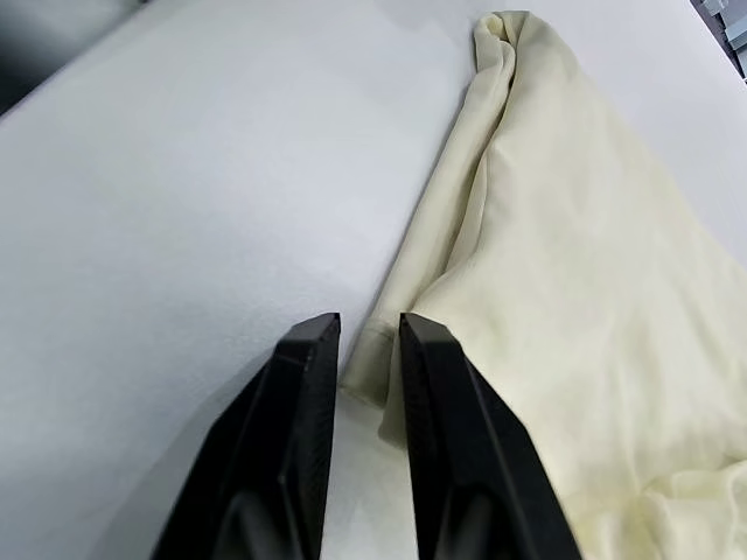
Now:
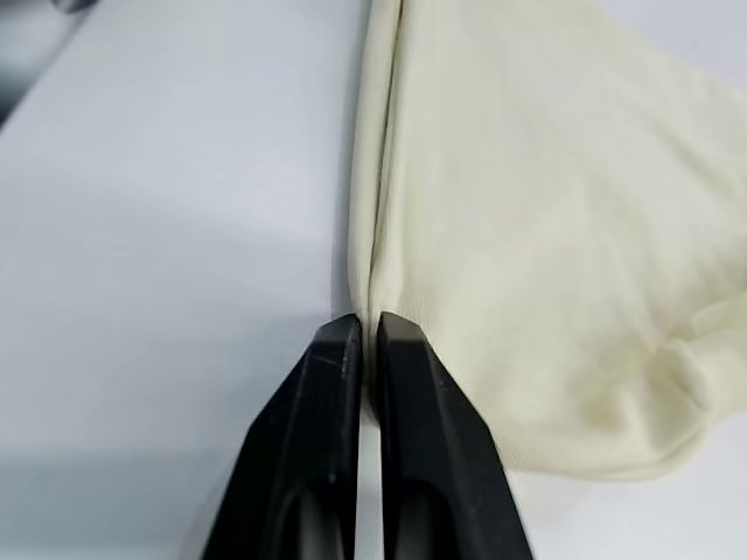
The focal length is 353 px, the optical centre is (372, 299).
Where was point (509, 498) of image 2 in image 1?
on the gripper
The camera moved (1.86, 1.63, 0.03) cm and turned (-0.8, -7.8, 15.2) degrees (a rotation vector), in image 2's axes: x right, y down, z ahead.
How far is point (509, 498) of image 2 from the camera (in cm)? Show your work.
In image 1: it moves with the camera, so can't triangulate
Depth ≈ 5.5 cm
